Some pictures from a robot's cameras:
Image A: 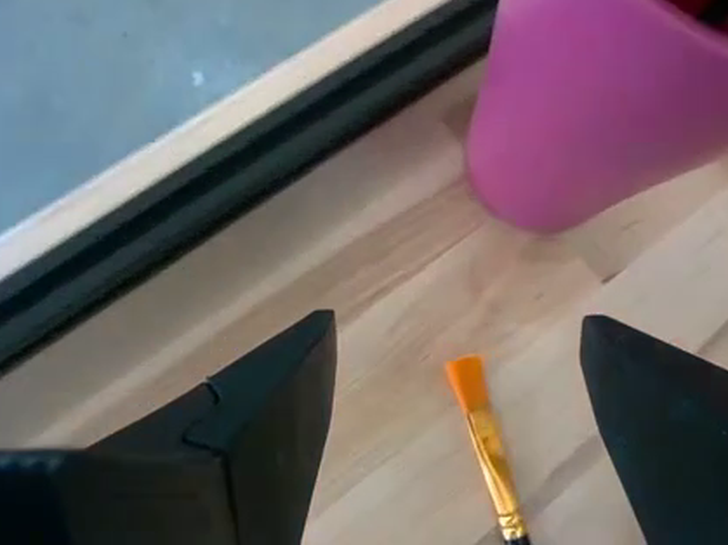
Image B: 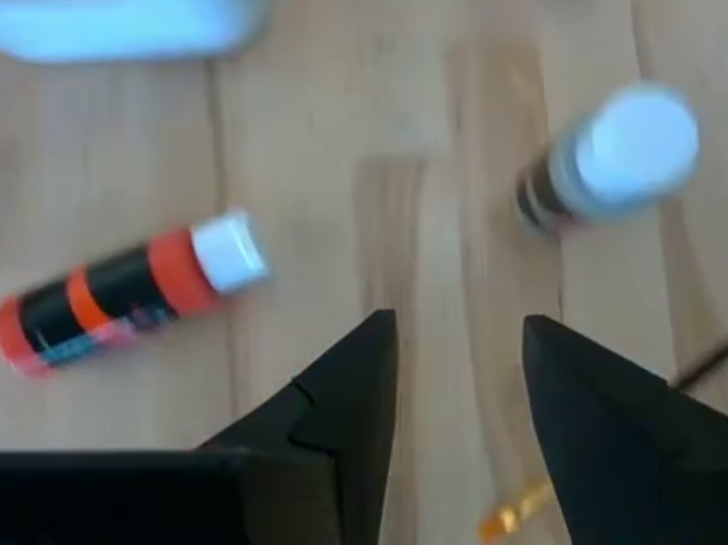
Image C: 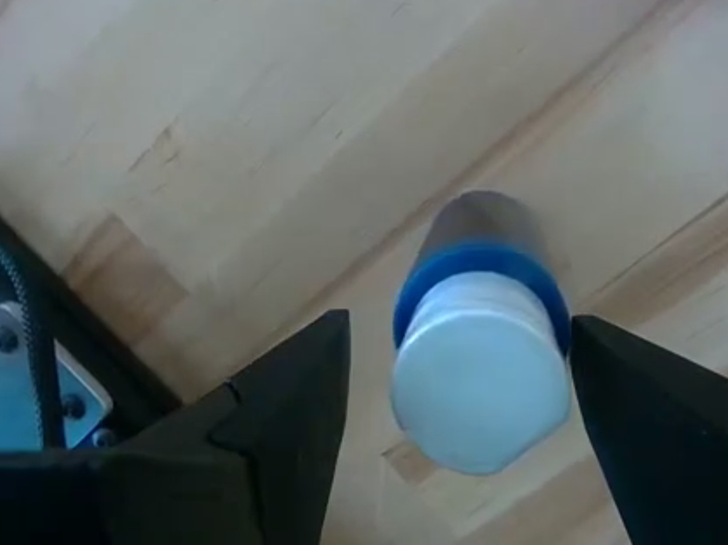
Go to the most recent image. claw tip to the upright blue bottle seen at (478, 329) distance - 2.8 cm
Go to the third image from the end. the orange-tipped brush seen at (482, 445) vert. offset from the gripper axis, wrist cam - down 7.0 cm
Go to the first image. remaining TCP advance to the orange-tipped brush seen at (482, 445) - 5.1 cm
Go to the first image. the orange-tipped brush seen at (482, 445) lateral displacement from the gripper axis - right 1.3 cm
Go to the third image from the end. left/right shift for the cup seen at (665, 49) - right 3.0 cm
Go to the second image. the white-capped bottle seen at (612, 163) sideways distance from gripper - right 4.2 cm
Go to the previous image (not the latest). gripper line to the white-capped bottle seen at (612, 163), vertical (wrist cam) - up 2.4 cm
